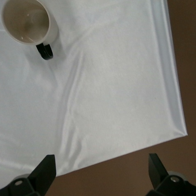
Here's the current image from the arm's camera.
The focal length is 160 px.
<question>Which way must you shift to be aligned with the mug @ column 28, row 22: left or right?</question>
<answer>Hmm, left.</answer>
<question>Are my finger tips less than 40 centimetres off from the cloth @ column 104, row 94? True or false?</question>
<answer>true</answer>
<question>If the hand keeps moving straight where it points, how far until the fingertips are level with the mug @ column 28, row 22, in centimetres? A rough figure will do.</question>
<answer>25 centimetres more.</answer>
